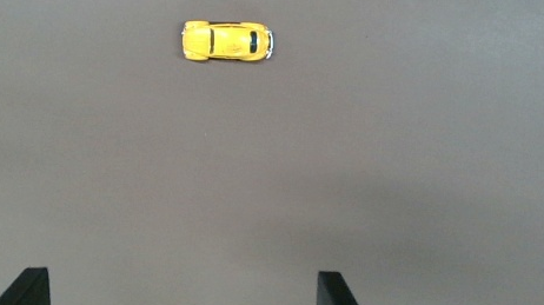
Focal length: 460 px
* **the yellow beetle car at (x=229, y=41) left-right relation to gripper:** Right.
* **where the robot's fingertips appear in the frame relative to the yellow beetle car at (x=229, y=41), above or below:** Below.
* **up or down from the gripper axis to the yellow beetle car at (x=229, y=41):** Up.
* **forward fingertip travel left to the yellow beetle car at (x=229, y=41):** 388 mm.
